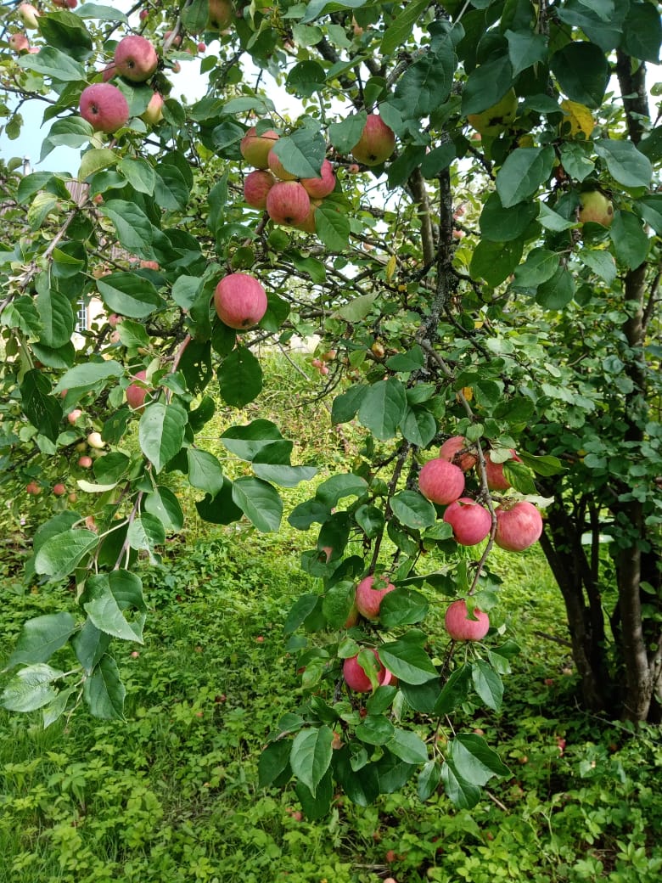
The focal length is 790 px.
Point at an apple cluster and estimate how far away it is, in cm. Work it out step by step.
Pixel: (468, 508)
Endpoints: (432, 459), (531, 545)
Span in pixels = sqrt((531 - 432)^2 + (545 - 459)^2) = 131 px
True span ≈ 18.0 cm
Distance = focal length * true span / span in pixels = 790 * 18.0 / 131 = 108.5 cm
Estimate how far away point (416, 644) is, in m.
0.910
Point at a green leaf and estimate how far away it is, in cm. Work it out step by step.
Pixel: (41, 403)
Endpoints: (28, 371), (53, 441)
Span in pixels = sqrt((53 - 28)^2 + (441 - 371)^2) = 74 px
True span ≈ 8.9 cm
Distance = focal length * true span / span in pixels = 790 * 8.9 / 74 = 95.0 cm
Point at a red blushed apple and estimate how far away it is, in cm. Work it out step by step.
Pixel: (240, 301)
Endpoints: (233, 272), (246, 328)
Span in pixels = sqrt((246 - 233)^2 + (328 - 272)^2) = 57 px
True span ≈ 6.8 cm
Distance = focal length * true span / span in pixels = 790 * 6.8 / 57 = 94.2 cm
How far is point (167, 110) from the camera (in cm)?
115.1
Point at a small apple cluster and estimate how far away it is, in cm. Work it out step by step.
Pixel: (294, 188)
Endpoints: (244, 194), (395, 142)
Span in pixels = sqrt((395 - 244)^2 + (194 - 142)^2) = 160 px
True span ≈ 21.5 cm
Distance = focal length * true span / span in pixels = 790 * 21.5 / 160 = 106.2 cm
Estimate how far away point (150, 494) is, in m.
0.822
